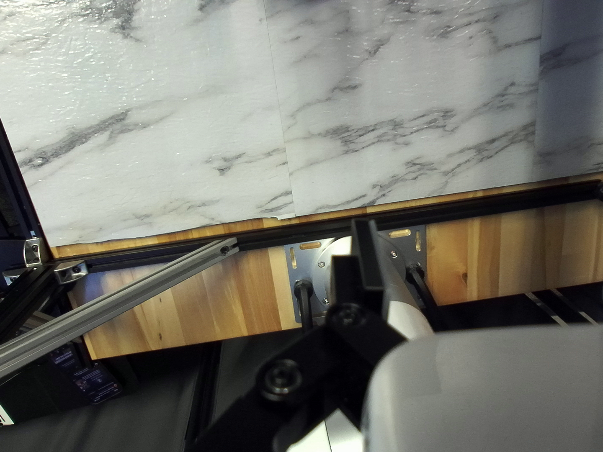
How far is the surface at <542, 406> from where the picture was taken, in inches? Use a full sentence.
From where the picture was taken, the surface at <542, 406> is about 2.5 in away.
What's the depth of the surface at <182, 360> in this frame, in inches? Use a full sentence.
The distance from the camera to the surface at <182, 360> is 43.6 in.
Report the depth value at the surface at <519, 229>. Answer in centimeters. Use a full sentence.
The depth of the surface at <519, 229> is 58.7 cm.
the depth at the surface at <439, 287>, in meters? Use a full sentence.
From the lens, the surface at <439, 287> is about 0.613 m away.
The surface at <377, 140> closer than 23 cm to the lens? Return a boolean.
False
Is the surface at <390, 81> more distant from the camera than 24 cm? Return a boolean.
True
